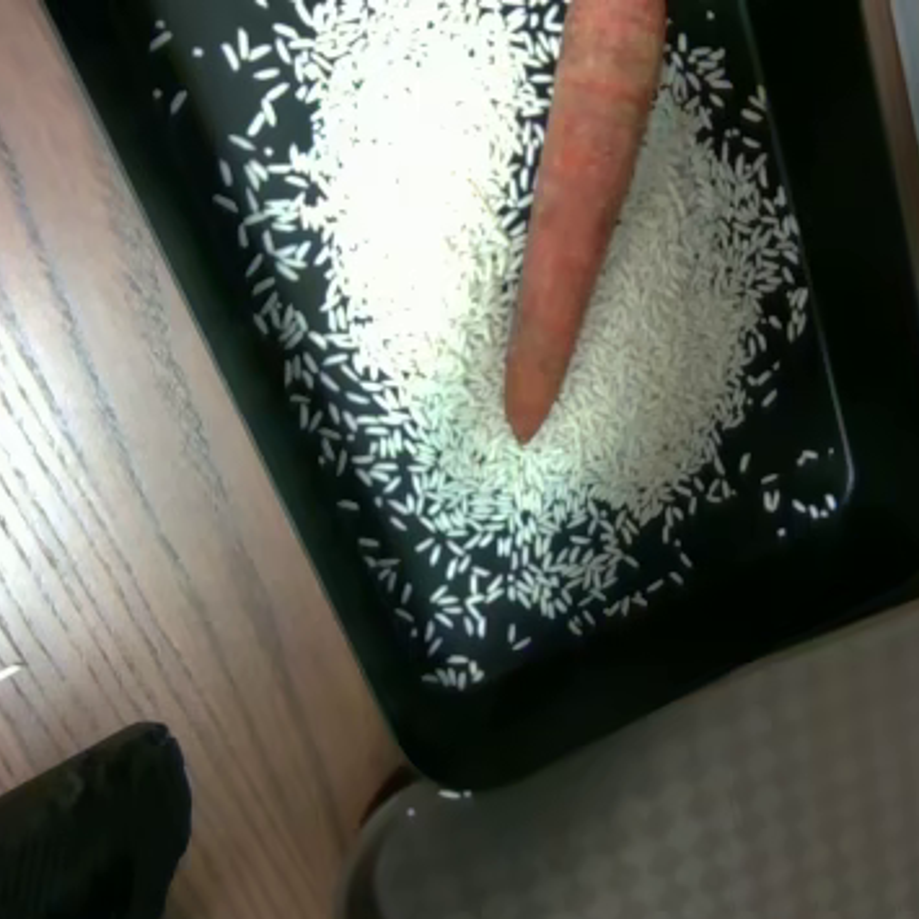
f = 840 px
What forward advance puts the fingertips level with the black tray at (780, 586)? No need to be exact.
17 cm.
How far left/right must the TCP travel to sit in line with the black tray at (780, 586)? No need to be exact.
Right: 7 cm.
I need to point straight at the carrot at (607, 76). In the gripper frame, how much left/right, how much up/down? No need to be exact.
Right: 1 cm, then up: 7 cm.
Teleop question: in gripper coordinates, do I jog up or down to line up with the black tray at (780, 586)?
Down.
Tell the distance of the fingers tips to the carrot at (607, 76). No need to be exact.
18 cm.
